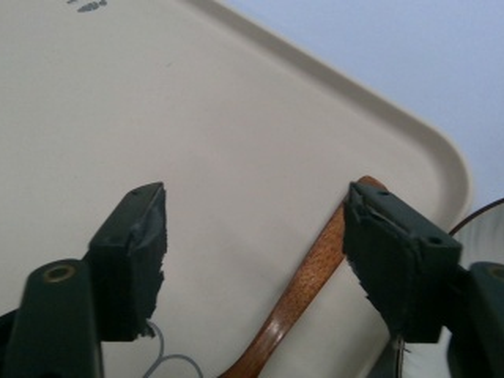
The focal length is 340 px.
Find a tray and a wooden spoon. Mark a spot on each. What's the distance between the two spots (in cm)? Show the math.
Tray: at (65, 106), depth ≈ 19.7 cm
Wooden spoon: at (323, 259), depth ≈ 15.2 cm
Offset across the image ≈ 15.7 cm
Depth offset = 19.7 - 15.2 = 4.5 cm
Distance = √(offset across the image² + depth offset²) = √(15.7² + 4.5²) = 16.3 cm
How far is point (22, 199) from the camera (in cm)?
17.3
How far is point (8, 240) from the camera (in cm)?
16.4
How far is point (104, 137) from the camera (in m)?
0.187
